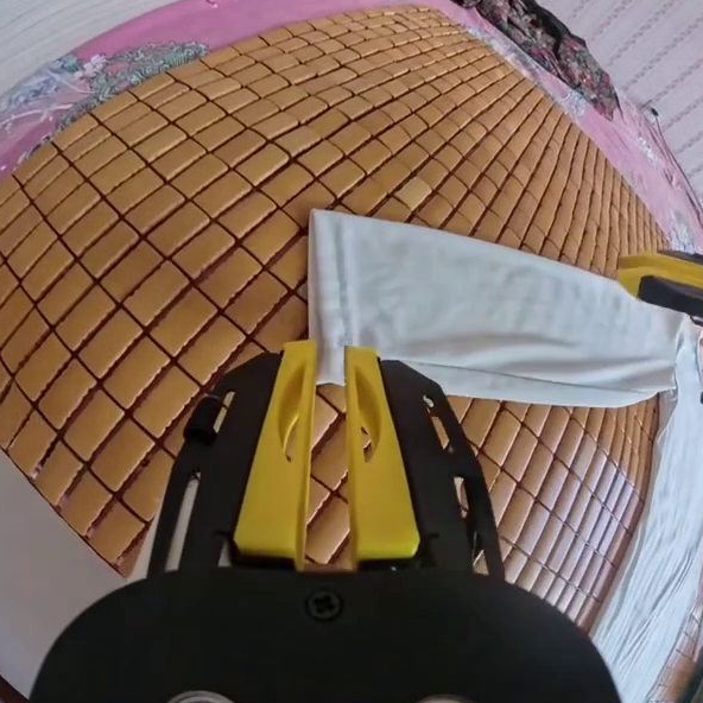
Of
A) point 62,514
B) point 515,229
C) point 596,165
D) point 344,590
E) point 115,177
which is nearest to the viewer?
point 344,590

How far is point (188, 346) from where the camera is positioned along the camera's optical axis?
9.75 inches

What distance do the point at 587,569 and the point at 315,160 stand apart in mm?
616

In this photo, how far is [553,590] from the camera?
0.304 m

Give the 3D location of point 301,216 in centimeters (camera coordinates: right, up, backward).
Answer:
(-4.8, 13.0, -30.5)

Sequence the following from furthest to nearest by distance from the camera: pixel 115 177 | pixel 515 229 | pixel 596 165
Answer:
pixel 596 165 > pixel 515 229 > pixel 115 177

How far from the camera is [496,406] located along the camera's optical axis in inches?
12.87

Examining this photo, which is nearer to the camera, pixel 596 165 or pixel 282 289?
pixel 282 289

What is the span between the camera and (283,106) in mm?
333

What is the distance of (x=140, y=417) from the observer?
22.4 centimetres

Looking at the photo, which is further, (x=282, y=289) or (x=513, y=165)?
(x=513, y=165)

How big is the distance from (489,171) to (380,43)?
327 mm

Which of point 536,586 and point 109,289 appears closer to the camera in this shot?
point 109,289

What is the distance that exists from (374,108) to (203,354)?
0.388 metres

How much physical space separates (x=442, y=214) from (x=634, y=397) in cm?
40.3

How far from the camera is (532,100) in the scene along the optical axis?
586 mm

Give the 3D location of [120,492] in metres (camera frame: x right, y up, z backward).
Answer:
(-0.176, -0.110, -0.206)

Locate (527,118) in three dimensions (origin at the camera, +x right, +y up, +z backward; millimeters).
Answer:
(376, 483, -540)

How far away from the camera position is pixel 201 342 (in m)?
0.251

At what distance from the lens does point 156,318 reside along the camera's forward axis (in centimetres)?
24.2

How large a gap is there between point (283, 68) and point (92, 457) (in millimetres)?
509

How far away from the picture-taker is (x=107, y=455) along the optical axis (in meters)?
0.208

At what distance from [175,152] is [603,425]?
625mm
